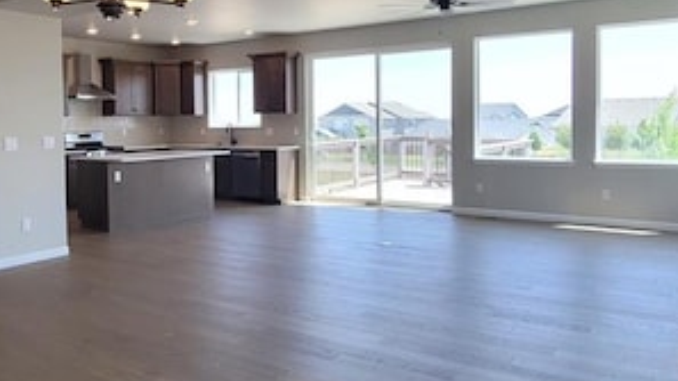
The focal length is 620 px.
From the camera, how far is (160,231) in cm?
708

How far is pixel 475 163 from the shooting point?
8.33 meters

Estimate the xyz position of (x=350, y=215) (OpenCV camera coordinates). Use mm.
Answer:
(99, 310, 8280)

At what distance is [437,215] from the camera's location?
325 inches

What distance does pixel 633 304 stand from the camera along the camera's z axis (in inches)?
178

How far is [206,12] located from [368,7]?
1966 millimetres

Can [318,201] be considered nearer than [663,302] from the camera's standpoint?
No

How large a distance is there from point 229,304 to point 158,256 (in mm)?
1741

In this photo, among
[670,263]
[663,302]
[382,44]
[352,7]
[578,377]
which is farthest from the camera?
[382,44]

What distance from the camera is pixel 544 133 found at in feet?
26.0

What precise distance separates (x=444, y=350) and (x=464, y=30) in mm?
5533

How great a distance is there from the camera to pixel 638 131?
7409mm

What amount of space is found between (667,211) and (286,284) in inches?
183

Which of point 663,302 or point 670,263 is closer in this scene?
point 663,302

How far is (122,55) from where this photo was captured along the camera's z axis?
31.9 ft

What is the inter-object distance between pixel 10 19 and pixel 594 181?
6545 mm

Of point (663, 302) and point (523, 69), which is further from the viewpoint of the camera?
point (523, 69)

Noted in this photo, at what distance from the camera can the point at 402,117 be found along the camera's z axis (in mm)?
8908

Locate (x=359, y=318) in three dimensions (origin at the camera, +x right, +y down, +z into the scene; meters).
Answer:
(0.10, 0.81, 4.08)

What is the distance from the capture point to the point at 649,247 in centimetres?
637

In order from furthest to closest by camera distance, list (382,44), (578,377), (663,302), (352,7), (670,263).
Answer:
(382,44), (352,7), (670,263), (663,302), (578,377)

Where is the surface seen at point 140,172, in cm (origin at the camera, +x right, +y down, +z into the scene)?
(-244, -23, 724)

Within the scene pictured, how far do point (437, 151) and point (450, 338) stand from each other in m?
5.31
